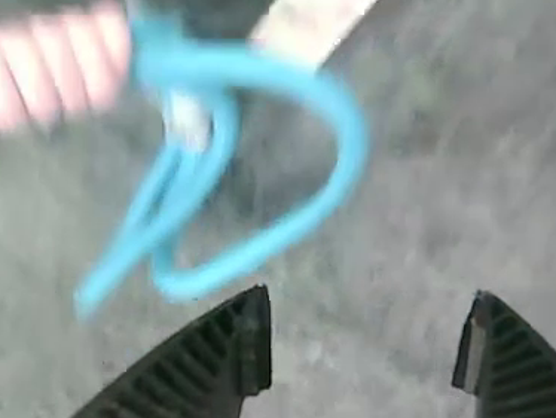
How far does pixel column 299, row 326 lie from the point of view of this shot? 0.188 m
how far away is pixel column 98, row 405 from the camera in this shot 0.097 m
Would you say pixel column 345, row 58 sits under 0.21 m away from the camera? yes
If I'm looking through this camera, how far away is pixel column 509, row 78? 0.163 m
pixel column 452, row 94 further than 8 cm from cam yes
